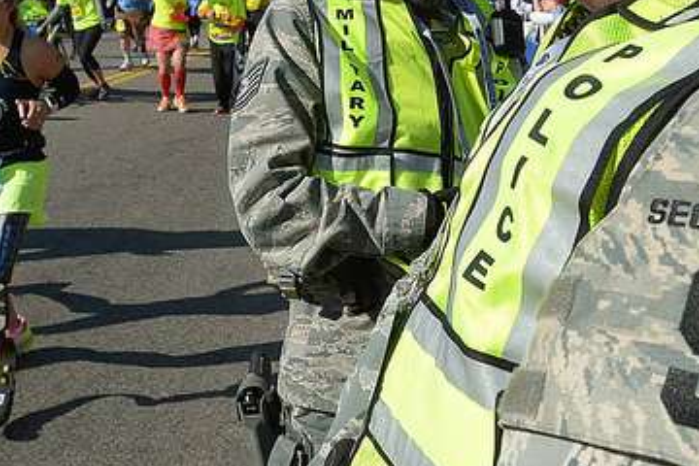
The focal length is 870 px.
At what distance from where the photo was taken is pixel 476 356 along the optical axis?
96cm

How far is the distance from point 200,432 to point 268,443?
59.6 inches

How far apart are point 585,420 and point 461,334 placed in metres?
0.29

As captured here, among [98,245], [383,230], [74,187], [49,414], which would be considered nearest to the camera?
[383,230]

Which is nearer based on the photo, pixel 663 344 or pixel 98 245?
pixel 663 344

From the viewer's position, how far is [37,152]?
166 inches

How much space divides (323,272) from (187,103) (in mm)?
10280

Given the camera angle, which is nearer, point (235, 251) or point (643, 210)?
point (643, 210)

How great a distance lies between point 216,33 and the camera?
11.2 m

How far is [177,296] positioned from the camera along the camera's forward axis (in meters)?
5.28

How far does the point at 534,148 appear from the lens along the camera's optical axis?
90cm

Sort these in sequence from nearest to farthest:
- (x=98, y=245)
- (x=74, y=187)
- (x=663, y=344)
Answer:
(x=663, y=344)
(x=98, y=245)
(x=74, y=187)

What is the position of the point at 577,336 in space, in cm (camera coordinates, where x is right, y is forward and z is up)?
(19, 72, -8)

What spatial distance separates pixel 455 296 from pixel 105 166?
25.9 ft

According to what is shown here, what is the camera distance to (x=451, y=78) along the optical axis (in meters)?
2.46

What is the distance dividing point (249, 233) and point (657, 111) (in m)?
1.53

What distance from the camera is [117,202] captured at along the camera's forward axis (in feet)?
23.5

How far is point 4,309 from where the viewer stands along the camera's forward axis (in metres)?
3.88

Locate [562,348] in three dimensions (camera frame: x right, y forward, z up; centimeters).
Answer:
(17, 73, -9)

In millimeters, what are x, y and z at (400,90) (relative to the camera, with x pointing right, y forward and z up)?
(139, 2300, 385)

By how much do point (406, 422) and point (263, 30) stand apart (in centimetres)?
154

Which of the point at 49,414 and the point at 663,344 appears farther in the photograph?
the point at 49,414

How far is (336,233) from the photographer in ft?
6.92
